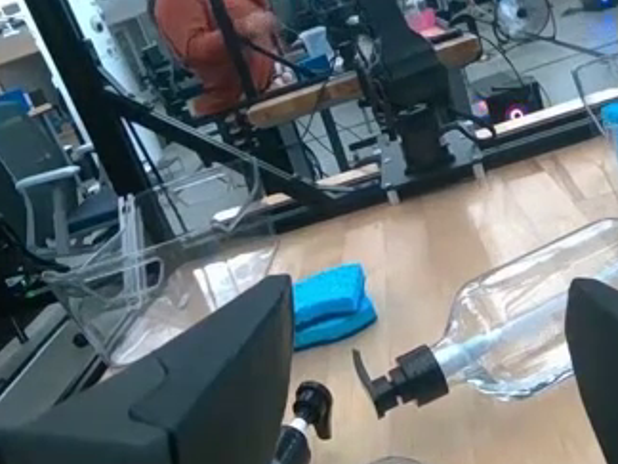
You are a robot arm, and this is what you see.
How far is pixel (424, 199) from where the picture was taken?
about 74.9 centimeters
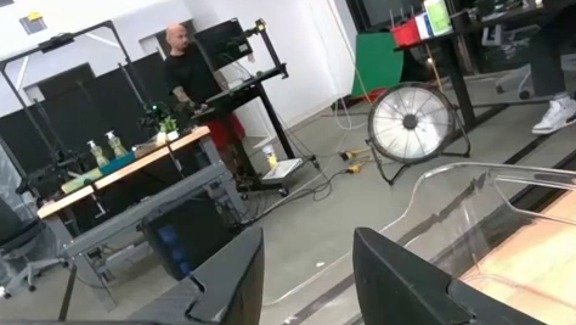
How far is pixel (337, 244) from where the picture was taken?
about 239.6 centimeters
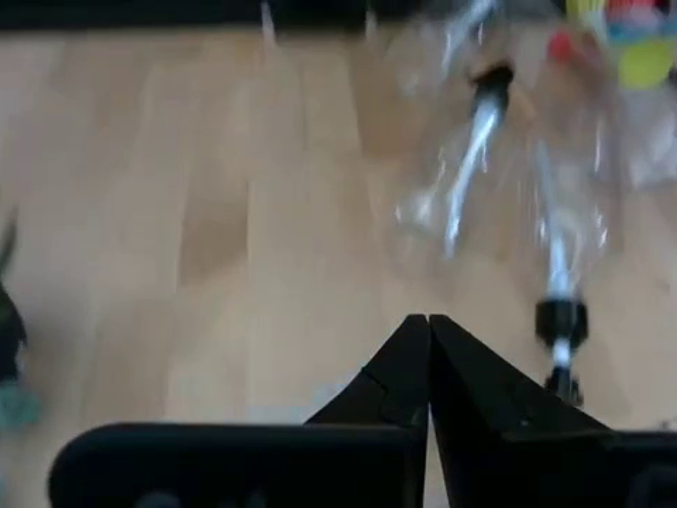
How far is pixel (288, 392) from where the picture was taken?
about 28.5 centimeters
